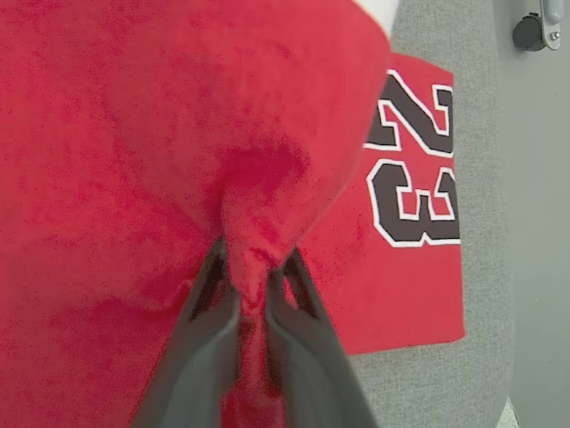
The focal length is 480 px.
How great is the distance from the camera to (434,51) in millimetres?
301

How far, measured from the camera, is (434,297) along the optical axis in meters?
0.26

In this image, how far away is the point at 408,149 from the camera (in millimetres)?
257

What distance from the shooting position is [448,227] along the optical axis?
0.27 meters

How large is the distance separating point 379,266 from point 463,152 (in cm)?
10.8

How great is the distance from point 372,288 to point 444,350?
75 mm

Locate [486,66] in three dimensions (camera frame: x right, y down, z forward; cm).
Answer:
(12.9, -9.5, 32.2)

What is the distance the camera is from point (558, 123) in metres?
1.07

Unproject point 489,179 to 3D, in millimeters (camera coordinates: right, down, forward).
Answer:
(125, -21, 310)

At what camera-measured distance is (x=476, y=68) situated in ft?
1.04

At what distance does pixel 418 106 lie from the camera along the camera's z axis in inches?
10.40

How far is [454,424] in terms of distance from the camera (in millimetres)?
282

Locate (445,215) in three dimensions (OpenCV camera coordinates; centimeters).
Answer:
(8.6, 0.1, 27.1)

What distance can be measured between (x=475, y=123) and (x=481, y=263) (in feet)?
0.28

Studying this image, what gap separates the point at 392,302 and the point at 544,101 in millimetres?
996

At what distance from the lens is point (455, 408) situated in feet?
0.93
